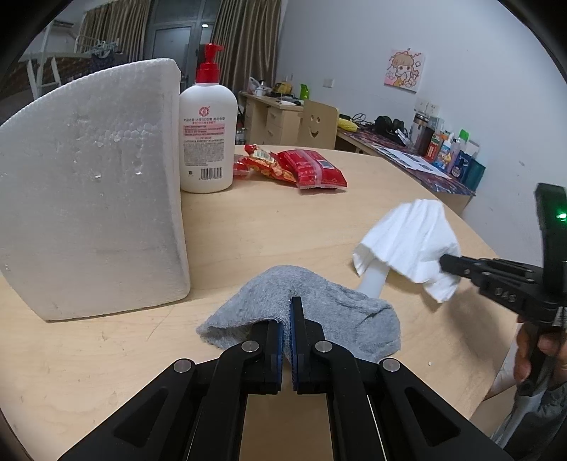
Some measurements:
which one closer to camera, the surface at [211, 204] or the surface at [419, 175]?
The surface at [211, 204]
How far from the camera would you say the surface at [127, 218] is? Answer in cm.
9.1 centimetres
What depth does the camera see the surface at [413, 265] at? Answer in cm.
18.8 centimetres
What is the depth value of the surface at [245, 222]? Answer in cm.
24.3 centimetres
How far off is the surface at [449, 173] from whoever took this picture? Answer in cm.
79.4 centimetres
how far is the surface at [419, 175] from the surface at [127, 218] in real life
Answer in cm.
72.0 centimetres
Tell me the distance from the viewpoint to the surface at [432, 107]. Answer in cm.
83.2 centimetres
